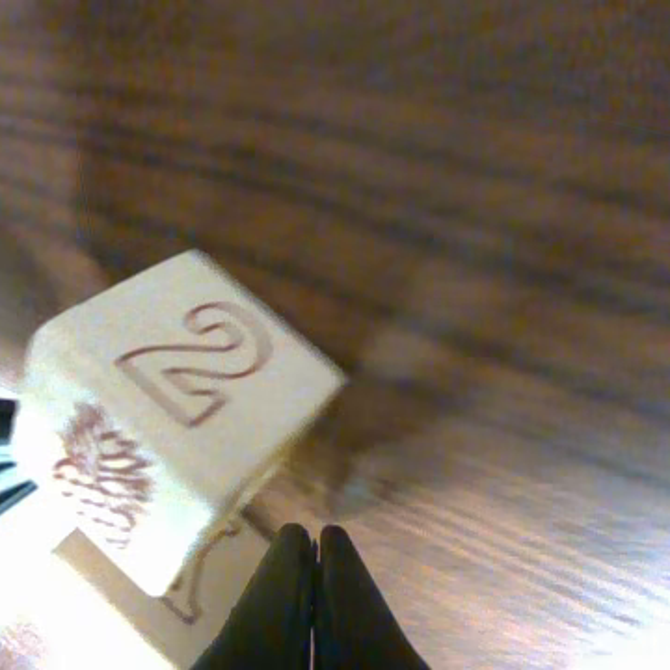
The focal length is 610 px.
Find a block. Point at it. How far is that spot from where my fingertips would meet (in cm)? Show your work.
Where the fingertips would meet: pixel (307, 554), depth ≈ 9.5 cm
Block: pixel (175, 391), depth ≈ 7.5 cm
Ahead = object depth - fingertip depth = 7.5 - 9.5 = -2.0 cm
Right of the fingertips ≈ -1.6 cm
Down from the fingertips ≈ -2.8 cm
Distance = √(ahead² + right² + down²) = √((-2.0)² + (-1.6)² + (-2.8)²) = 3.8 cm
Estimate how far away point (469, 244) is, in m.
0.070
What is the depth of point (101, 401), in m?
0.071
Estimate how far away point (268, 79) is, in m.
0.074
